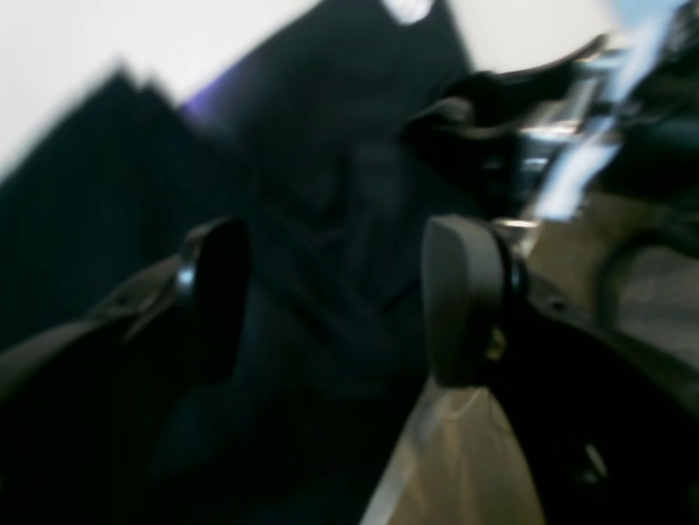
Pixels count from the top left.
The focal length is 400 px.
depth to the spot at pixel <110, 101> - 16.9 cm
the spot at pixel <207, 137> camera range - 18.8 cm
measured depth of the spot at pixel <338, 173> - 21.2 cm
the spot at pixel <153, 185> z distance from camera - 17.7 cm
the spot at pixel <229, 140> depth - 19.3 cm
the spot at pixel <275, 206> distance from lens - 19.7 cm
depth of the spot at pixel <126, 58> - 17.2 cm
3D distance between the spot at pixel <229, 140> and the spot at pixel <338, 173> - 5.7 cm
